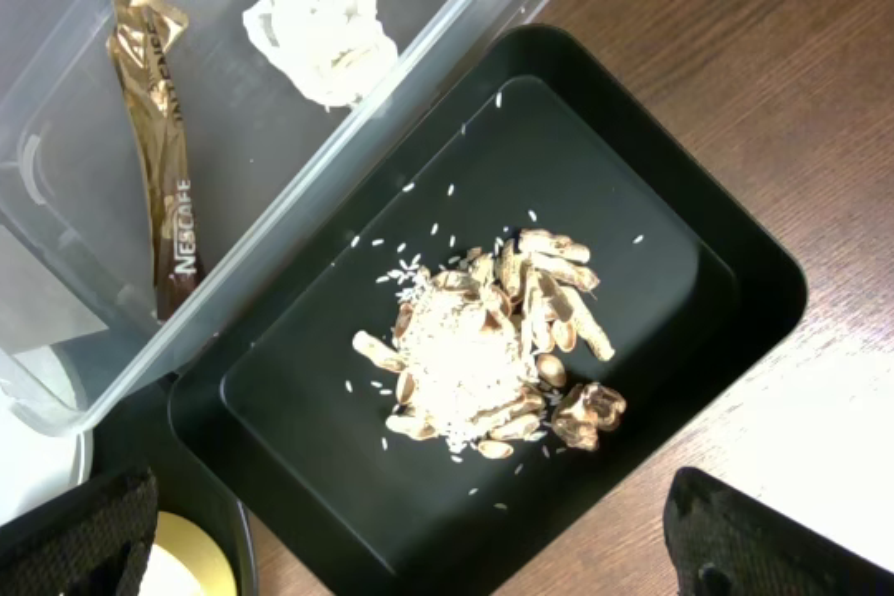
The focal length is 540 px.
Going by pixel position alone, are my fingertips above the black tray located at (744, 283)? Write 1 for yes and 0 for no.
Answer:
0
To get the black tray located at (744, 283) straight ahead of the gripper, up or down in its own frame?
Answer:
down
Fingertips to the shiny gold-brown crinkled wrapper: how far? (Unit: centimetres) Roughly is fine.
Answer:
24 cm
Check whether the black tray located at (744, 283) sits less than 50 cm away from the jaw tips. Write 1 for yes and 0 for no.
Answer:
1
